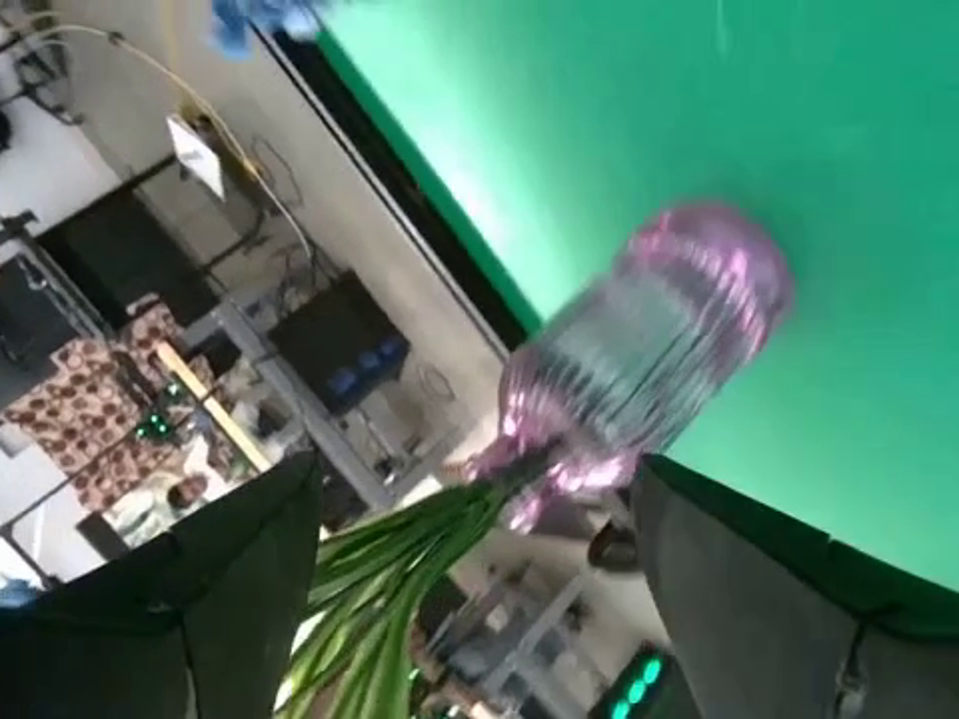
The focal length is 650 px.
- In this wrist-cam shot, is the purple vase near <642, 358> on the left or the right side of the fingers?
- Right
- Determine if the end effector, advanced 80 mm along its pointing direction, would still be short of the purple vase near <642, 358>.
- Yes
